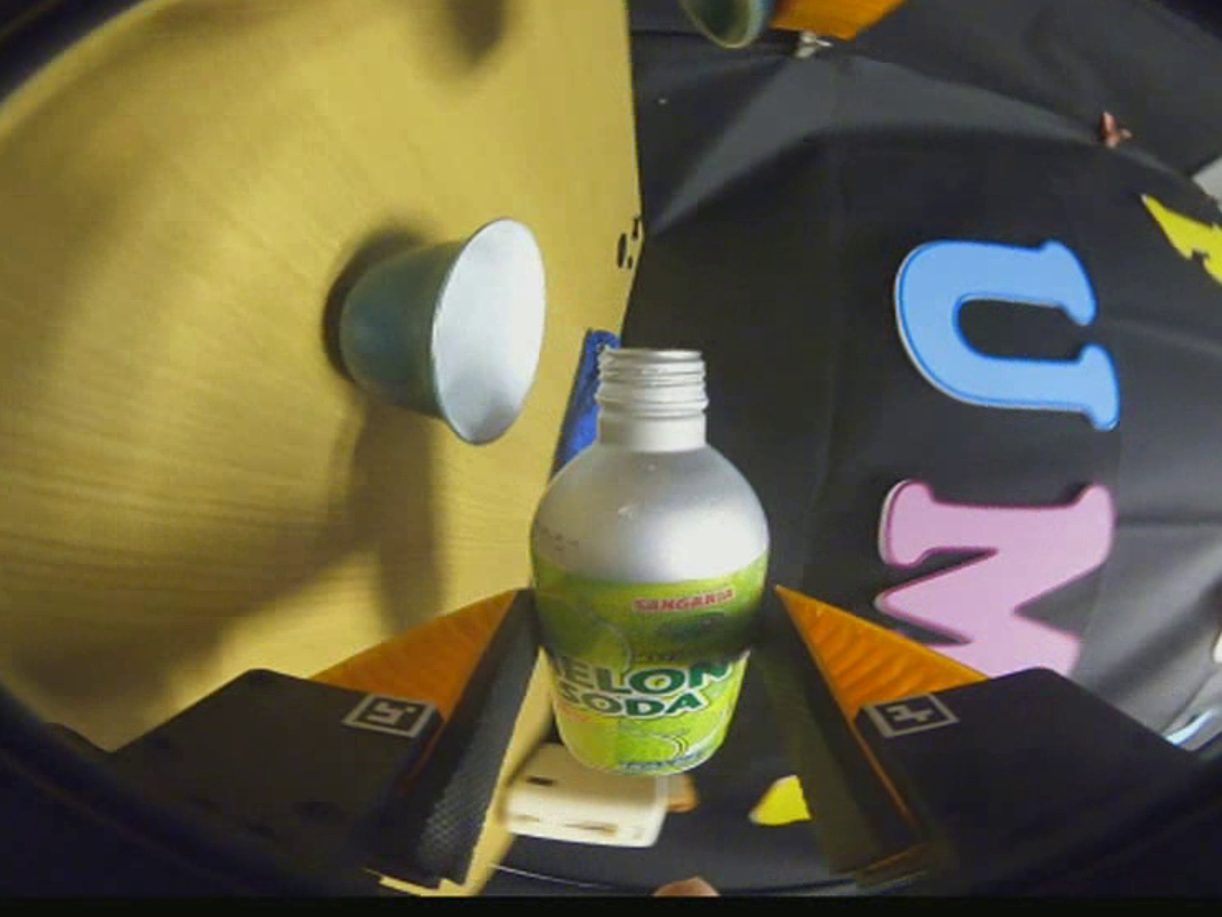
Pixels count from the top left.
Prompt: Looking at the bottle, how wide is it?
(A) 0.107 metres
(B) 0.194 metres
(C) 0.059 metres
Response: (C) 0.059 metres

